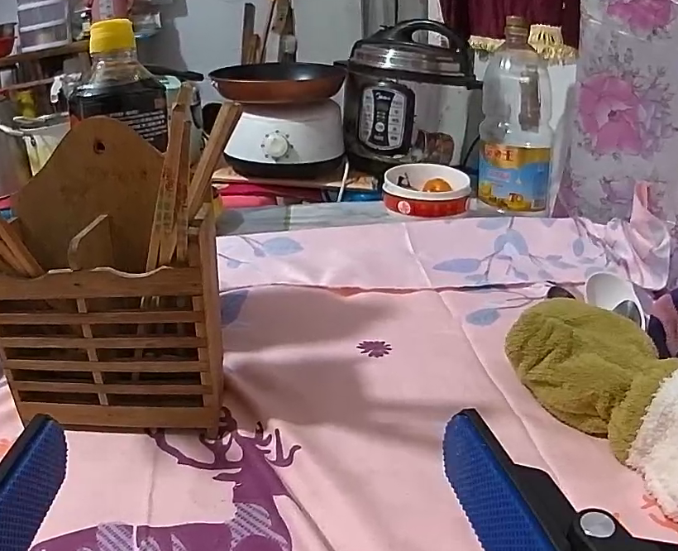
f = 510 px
Say how far the spot at pixel <456, 369> is from the green mitten at <599, 371>.
=> 0.116 m
What's farther from the viewpoint: the green mitten at <599, 371> or the spot at pixel <151, 44>?
=> The spot at pixel <151, 44>
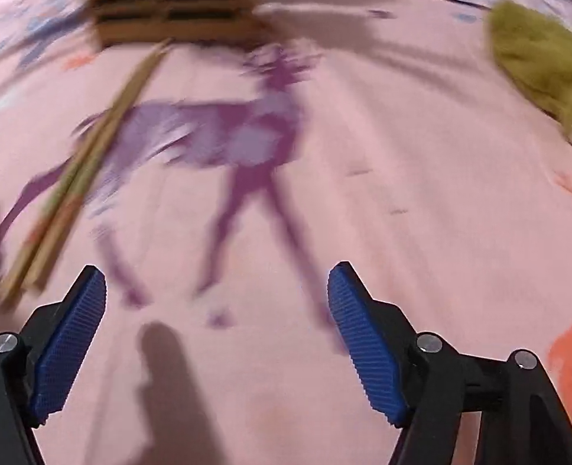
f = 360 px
Say how far the spot at pixel <399, 11> is from the pink deer-print cloth at <423, 162>.
=> 0.220 m
What's farther from the viewpoint: the spot at pixel <399, 11> or the pink deer-print cloth at <423, 162>?
=> The spot at pixel <399, 11>
